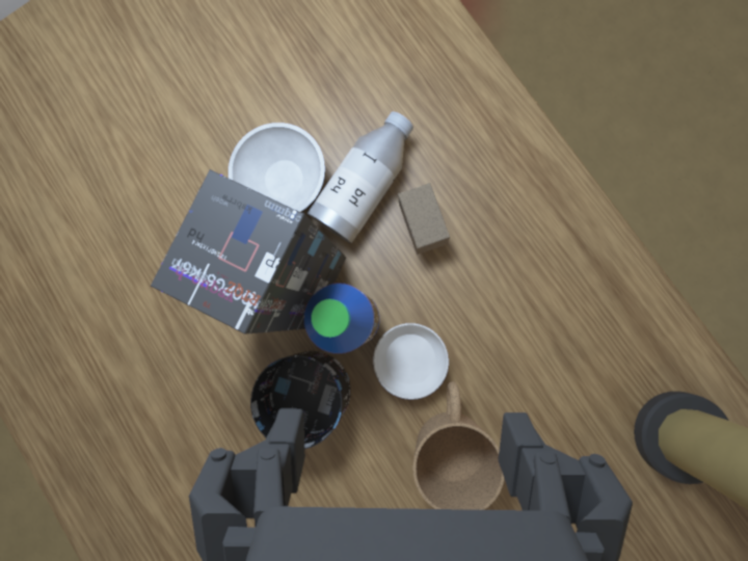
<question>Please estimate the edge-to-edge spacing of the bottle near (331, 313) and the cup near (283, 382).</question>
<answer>0.6 inches</answer>
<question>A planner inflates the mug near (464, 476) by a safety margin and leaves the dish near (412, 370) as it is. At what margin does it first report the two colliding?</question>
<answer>0.3 inches</answer>
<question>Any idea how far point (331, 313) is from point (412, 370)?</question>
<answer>6.9 inches</answer>
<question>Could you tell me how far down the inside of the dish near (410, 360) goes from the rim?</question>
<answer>0.9 inches</answer>
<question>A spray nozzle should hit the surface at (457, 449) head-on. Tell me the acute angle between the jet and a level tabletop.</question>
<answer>90°</answer>
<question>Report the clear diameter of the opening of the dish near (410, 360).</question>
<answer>3.0 inches</answer>
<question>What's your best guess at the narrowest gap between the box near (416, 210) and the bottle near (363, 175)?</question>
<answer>0.6 inches</answer>
